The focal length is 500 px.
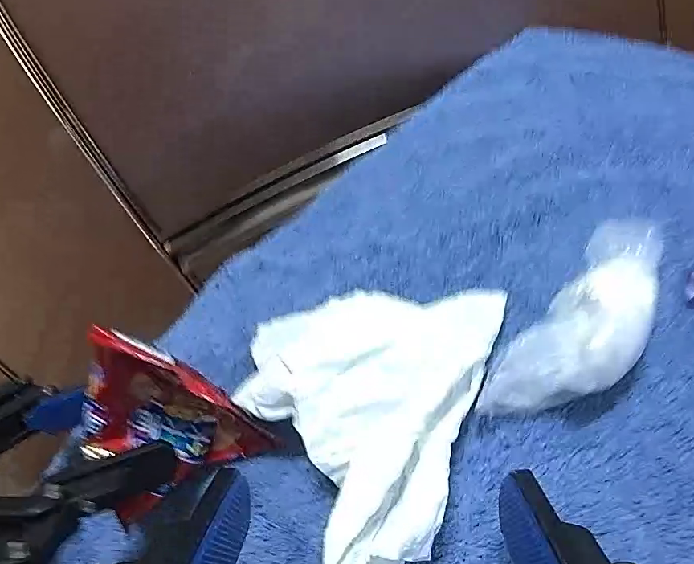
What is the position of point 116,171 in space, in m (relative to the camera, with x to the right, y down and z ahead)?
(-0.200, -0.101, 0.391)

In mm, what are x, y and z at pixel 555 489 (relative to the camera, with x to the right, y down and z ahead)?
(66, 64, 136)

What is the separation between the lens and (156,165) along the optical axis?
0.399 meters

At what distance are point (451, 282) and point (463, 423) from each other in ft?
0.229

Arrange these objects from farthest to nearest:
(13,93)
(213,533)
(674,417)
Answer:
(13,93) → (674,417) → (213,533)

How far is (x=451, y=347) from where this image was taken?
0.164 meters

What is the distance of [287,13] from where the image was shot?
351 millimetres

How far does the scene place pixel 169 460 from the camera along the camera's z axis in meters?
0.162

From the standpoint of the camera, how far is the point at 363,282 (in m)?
0.233

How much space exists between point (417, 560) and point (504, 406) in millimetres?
58

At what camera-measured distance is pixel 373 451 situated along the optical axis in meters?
0.147

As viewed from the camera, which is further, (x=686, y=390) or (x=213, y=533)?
(x=686, y=390)

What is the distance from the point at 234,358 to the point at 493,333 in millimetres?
120

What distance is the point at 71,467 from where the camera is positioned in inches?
5.67

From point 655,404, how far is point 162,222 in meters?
0.411

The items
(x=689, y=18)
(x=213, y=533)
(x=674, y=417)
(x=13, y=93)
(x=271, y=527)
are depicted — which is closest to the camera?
(x=213, y=533)

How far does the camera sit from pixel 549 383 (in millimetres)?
146

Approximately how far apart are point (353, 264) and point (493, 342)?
93 mm

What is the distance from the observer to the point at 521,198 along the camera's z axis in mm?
238

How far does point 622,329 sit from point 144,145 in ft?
1.250

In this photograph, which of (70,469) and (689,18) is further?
(689,18)

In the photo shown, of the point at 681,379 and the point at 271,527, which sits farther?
the point at 271,527

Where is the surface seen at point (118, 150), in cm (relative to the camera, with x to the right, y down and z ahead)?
(-19.4, -11.7, 38.1)
